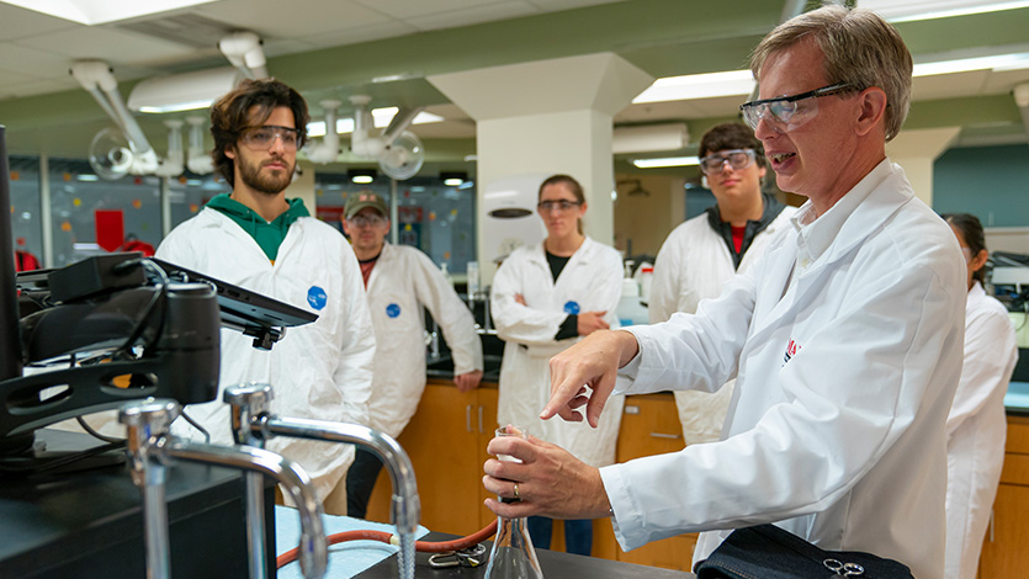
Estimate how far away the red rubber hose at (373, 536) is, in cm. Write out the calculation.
Endpoints: (281, 554), (493, 535)
Real size ~ 31.6 cm
Size in the image = sqrt((493 - 281)**2 + (554 - 535)**2) = 213 px
Focal length ~ 730 px
Distance = focal length * real size / size in the image = 730 * 31.6 / 213 = 108.3 cm
